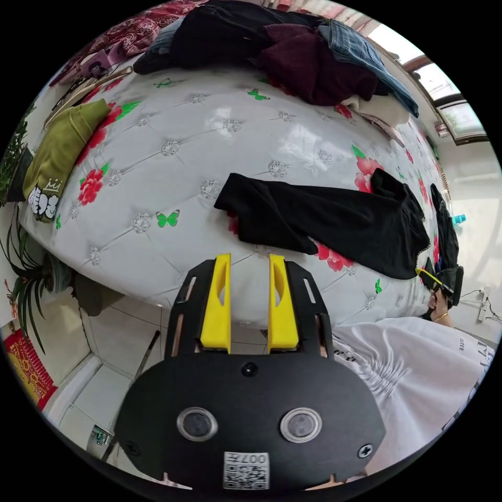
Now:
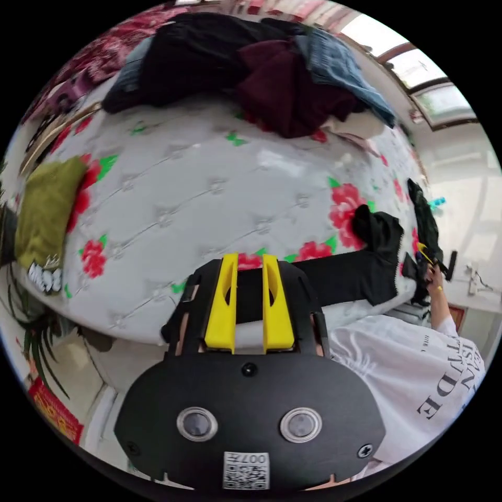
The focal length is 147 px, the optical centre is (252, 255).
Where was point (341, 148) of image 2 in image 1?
[367, 129]
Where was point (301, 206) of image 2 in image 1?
[323, 161]
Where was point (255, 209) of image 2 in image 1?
[271, 152]
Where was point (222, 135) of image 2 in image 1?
[244, 90]
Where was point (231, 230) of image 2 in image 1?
[240, 165]
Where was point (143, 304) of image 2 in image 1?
[122, 235]
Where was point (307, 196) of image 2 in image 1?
[330, 155]
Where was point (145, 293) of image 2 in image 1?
[128, 222]
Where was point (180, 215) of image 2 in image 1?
[188, 146]
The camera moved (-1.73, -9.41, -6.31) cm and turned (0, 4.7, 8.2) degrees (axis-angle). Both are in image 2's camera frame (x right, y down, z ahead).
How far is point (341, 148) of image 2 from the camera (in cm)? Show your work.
Match in image 1: (367, 129)
Lens distortion: too large to triangulate
Estimated depth ≈ 36.1 cm
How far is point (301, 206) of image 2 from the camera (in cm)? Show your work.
Match in image 1: (323, 161)
Lens distortion: too large to triangulate
Estimated depth ≈ 31.6 cm
